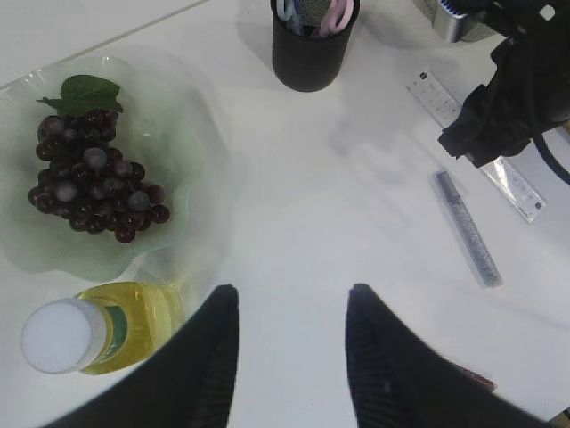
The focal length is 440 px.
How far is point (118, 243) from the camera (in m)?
0.427
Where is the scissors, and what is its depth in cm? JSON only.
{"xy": [337, 17], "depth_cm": 40.3}
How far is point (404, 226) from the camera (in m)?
0.469
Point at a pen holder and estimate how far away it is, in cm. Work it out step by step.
Pixel: (307, 62)
Edges: (272, 45), (346, 45)
Span in the image = 346 − 272 = 74 px
True span ≈ 7.6 cm
Depth = focal length × true span / span in the image = 440 × 7.6 / 74 = 45.2 cm
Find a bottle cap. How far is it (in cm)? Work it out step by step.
Pixel: (64, 334)
Edges: (64, 299), (64, 372)
Span in the image = 372 − 299 = 73 px
True span ≈ 3.9 cm
Depth = focal length × true span / span in the image = 440 × 3.9 / 73 = 23.5 cm
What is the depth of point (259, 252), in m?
0.459
